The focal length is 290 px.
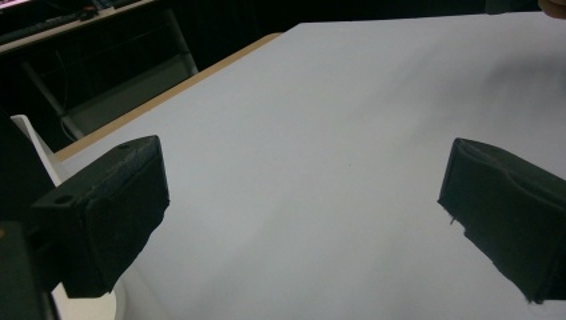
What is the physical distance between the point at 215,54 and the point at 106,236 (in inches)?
99.89

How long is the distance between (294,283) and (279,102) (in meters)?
0.248

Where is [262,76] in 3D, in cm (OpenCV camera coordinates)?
(-3.2, -13.2, 45.7)

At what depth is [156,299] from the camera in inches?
7.38

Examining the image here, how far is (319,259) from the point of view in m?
0.185

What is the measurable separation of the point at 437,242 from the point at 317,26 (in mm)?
562

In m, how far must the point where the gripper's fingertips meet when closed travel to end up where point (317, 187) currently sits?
0.128

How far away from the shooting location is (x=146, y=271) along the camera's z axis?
20.7 cm

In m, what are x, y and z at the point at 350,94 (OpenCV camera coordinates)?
(0.082, -0.080, 0.349)

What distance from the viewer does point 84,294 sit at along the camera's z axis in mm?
64

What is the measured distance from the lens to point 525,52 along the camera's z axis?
33.8cm

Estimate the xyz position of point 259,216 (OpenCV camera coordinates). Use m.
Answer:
(-0.018, 0.044, 0.225)

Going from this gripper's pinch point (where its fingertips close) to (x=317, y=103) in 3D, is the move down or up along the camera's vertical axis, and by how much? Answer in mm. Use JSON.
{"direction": "up", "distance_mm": 71}

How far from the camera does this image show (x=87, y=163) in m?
0.358

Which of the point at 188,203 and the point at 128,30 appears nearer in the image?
the point at 188,203

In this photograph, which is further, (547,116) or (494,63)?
(494,63)

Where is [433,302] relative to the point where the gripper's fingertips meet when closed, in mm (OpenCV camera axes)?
(69, 72, 39)

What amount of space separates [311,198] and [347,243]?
0.164 feet

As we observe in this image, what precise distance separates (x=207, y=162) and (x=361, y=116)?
16.8 cm

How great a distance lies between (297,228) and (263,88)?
0.859 ft

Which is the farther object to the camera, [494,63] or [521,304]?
[494,63]

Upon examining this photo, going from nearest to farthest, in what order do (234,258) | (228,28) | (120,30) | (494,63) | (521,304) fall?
(521,304), (234,258), (494,63), (120,30), (228,28)

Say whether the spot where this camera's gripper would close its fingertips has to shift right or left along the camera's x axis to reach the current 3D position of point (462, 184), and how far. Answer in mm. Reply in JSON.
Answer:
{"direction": "right", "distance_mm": 41}

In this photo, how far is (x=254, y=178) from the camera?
0.864 ft

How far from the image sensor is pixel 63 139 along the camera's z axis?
1.487 meters

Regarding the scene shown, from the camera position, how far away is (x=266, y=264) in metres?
0.190

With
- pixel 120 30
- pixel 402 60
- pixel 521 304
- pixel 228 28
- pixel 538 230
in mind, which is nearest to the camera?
pixel 538 230
